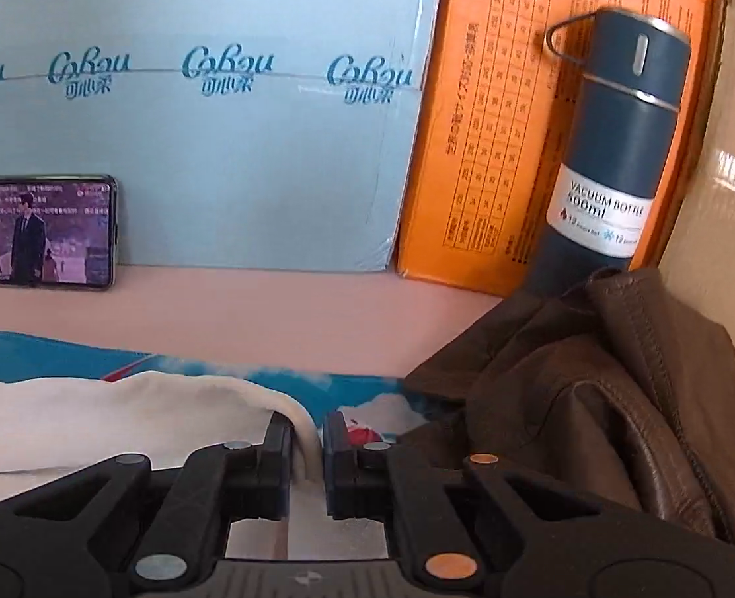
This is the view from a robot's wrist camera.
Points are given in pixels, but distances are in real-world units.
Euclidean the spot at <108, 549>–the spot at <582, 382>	6.6 inches
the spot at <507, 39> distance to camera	11.6 inches
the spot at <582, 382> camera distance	6.9 inches
